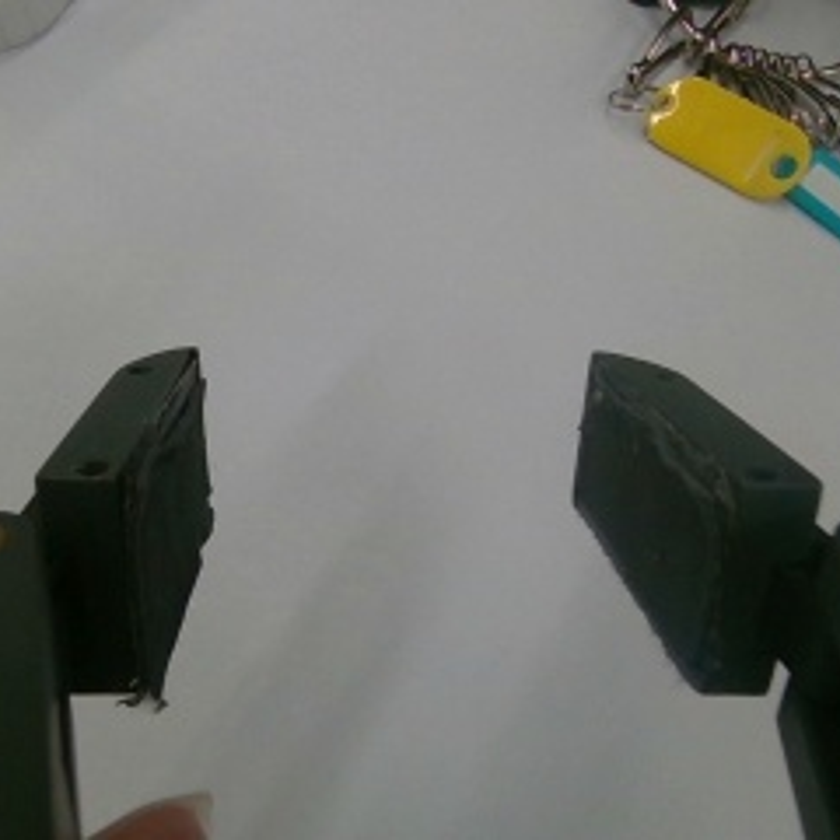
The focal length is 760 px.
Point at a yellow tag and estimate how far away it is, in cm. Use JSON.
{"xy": [736, 141], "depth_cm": 21.8}
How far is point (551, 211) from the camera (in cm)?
21.7
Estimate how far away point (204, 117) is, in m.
0.225
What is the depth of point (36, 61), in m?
0.231
